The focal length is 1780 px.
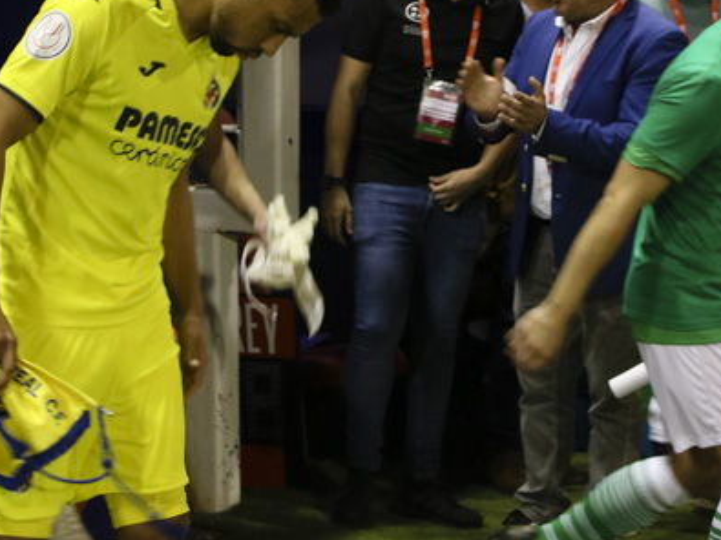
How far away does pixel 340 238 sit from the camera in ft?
20.5

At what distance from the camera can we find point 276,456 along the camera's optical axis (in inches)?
272

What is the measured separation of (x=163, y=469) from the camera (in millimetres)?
3681

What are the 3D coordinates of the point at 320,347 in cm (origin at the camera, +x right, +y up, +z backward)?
(-16, -32, -728)

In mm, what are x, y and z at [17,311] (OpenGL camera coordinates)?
(-690, -83, -3610)

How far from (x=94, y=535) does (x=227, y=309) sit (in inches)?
38.2

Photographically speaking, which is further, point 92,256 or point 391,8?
point 391,8

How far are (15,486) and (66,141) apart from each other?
2.27 ft

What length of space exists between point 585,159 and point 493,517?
165cm

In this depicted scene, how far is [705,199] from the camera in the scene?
14.4 ft

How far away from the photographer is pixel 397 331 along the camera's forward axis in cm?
624

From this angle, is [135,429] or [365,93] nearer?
[135,429]

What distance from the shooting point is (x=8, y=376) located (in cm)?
345

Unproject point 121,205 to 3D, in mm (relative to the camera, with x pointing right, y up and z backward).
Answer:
(-486, 131, -3657)

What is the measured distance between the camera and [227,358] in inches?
246

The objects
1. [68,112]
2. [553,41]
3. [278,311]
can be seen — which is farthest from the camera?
[278,311]

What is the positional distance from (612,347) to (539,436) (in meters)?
0.41

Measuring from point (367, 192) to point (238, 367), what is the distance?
2.72 ft

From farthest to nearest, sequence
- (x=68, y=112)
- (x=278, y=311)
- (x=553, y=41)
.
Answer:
(x=278, y=311), (x=553, y=41), (x=68, y=112)

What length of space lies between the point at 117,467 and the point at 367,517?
2.77m

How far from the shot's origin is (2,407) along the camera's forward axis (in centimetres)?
350

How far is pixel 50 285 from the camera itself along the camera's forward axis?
361 cm
